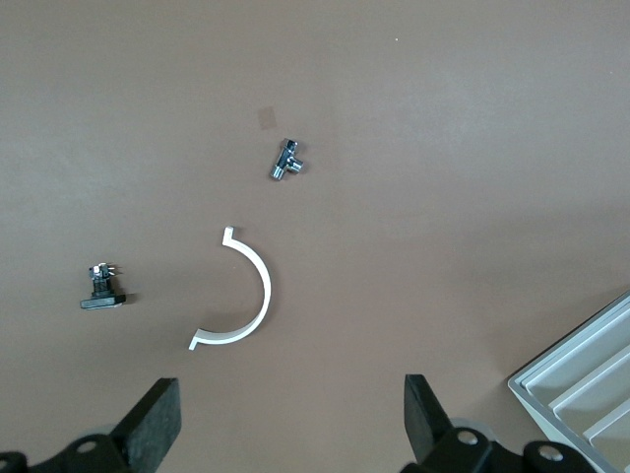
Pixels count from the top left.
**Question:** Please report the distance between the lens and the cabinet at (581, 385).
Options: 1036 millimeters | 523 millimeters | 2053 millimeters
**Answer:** 523 millimeters

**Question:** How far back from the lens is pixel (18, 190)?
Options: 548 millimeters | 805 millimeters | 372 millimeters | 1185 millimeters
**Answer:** 548 millimeters

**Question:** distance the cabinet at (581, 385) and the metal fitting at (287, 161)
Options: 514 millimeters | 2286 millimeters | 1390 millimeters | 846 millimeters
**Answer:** 514 millimeters

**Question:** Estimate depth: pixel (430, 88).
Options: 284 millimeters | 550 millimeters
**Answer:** 550 millimeters

